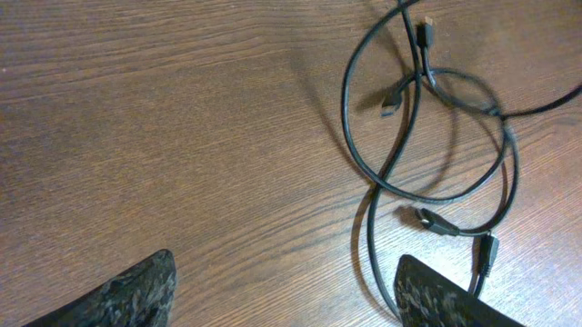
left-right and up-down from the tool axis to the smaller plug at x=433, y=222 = right by 13.0 cm, down by 9.3 cm
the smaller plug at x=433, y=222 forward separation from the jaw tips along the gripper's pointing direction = 14.7 cm
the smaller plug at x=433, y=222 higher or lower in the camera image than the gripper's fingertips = higher
